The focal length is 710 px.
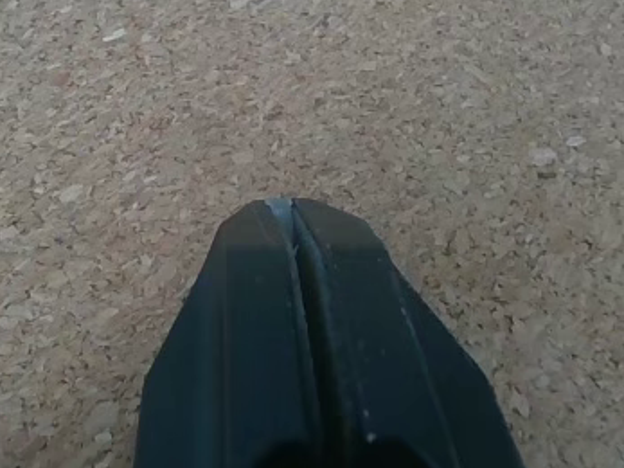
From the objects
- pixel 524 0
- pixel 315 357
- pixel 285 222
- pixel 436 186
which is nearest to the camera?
pixel 315 357

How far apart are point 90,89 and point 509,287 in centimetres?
7.5

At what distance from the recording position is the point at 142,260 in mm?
103

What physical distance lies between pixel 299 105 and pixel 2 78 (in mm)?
53

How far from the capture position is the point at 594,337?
0.342ft

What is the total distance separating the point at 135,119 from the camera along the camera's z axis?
0.116 metres

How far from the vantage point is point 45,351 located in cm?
9.5

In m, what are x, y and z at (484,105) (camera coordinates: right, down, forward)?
(0.029, -0.022, 0.124)

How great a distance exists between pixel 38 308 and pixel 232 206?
0.107 ft

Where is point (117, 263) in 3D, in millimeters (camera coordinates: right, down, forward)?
(-29, 4, 102)

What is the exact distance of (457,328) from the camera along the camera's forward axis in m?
0.103

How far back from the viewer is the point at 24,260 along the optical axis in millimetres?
101

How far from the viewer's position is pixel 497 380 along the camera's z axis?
100 millimetres

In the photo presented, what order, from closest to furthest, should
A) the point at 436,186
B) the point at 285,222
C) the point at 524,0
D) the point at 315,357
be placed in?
the point at 315,357, the point at 285,222, the point at 436,186, the point at 524,0

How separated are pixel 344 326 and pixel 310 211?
25 millimetres

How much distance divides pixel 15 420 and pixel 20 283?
0.020 meters

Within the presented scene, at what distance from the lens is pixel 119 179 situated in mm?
110

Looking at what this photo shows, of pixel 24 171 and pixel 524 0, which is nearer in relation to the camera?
pixel 24 171

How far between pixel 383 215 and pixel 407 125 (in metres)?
0.019

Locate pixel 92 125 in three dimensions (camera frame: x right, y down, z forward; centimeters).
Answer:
(-3.7, -1.8, 11.5)

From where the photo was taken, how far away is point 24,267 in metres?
0.101

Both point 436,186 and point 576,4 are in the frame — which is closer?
point 436,186

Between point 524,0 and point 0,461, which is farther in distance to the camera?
point 524,0
